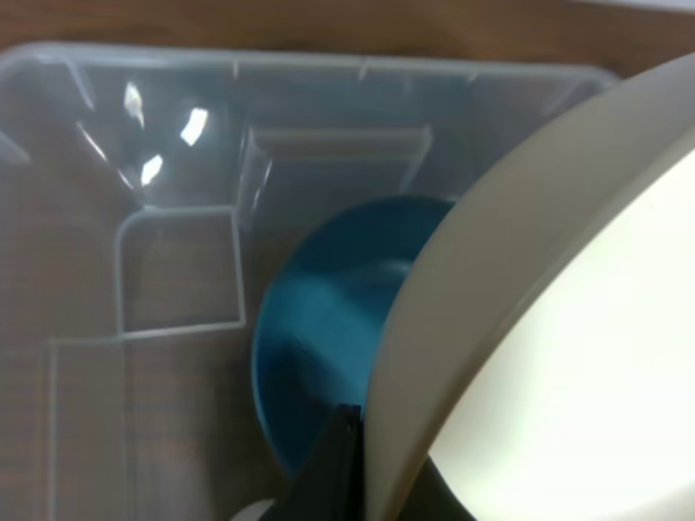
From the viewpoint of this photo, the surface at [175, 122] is 20 cm away.
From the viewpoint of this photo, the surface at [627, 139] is 6 cm away.
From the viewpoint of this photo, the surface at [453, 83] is 20 cm away.
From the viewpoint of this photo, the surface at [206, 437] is 27 cm away.
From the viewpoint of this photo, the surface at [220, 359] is 28 cm away.
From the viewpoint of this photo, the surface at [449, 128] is 23 cm away.
